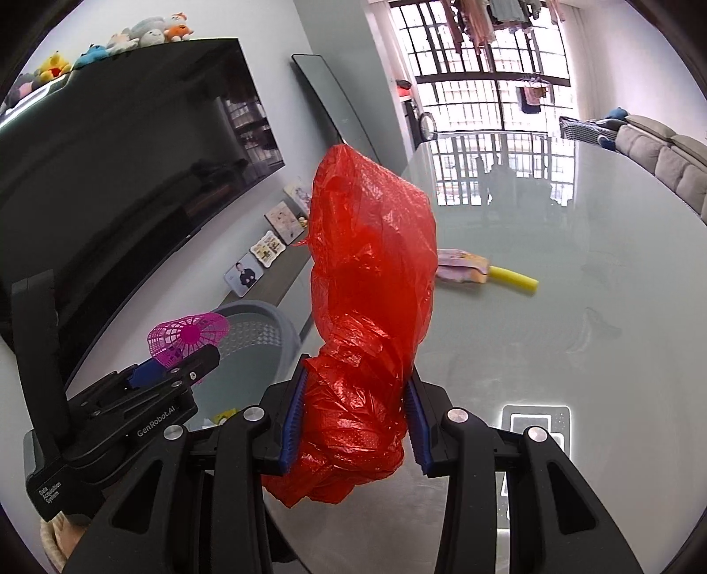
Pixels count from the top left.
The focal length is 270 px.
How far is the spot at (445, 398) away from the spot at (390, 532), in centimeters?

12.5cm.

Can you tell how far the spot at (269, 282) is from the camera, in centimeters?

108.4cm.

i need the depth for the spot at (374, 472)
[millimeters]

80mm.

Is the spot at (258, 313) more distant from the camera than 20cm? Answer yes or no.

Yes.

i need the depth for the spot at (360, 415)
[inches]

3.3in.

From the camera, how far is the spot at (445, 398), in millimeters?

86mm.

